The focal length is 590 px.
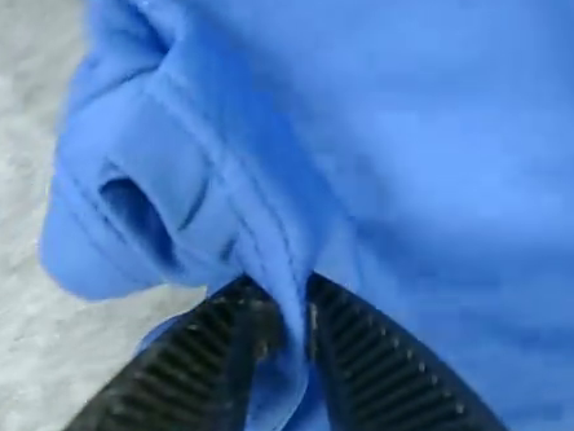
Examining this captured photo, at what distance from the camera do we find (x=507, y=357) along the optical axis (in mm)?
171

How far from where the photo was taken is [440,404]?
90mm

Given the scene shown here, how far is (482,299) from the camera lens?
0.165 m

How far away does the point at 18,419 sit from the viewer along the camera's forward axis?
0.203 m

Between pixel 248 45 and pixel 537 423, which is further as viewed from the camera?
pixel 537 423

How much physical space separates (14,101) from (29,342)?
7.7 centimetres

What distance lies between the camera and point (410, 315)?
6.65 inches

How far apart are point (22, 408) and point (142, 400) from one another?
0.130 metres

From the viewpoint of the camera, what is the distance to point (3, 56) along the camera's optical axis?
151 millimetres

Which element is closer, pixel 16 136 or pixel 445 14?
pixel 445 14

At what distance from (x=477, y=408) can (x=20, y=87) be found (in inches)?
5.23

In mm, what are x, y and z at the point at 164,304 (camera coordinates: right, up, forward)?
(-37, -27, 181)

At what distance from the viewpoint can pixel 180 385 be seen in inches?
3.80

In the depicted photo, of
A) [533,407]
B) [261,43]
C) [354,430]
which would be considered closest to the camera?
[354,430]

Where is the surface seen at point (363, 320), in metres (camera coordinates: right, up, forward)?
(0.015, -0.020, 0.113)

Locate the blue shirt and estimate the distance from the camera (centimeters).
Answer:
(503, 100), 14.3 centimeters

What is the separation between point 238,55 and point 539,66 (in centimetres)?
7.3

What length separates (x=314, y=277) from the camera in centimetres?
13.1
